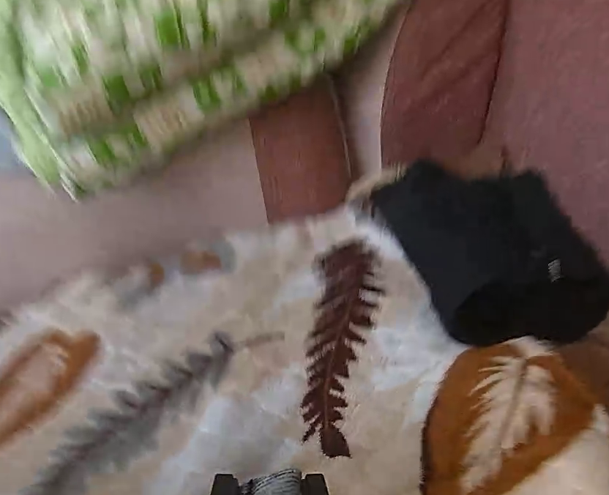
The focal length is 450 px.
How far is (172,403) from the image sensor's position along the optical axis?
29.0cm

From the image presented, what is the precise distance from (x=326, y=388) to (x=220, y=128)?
298mm

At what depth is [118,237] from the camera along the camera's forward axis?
0.481 metres

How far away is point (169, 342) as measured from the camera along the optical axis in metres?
0.342

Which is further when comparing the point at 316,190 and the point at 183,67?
the point at 316,190

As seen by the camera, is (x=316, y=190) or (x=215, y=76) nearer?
(x=215, y=76)

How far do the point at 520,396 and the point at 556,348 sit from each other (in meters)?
0.053

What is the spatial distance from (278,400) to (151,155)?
0.277 m

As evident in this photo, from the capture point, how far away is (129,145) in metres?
0.398

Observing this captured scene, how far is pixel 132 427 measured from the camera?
278mm

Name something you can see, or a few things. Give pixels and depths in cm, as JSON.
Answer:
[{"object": "blanket", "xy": [124, 379], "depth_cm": 31.6}, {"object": "green patterned cloth", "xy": [183, 12], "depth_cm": 33.0}]

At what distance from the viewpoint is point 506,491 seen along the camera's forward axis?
0.215 meters

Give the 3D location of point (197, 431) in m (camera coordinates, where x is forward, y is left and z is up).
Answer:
(0.267, 0.069, -0.118)

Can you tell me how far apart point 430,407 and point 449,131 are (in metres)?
0.375

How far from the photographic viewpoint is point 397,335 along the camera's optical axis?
0.325m

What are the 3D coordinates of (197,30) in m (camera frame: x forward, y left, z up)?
(0.345, 0.083, 0.190)

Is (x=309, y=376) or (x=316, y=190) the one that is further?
(x=316, y=190)

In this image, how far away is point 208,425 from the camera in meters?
0.270
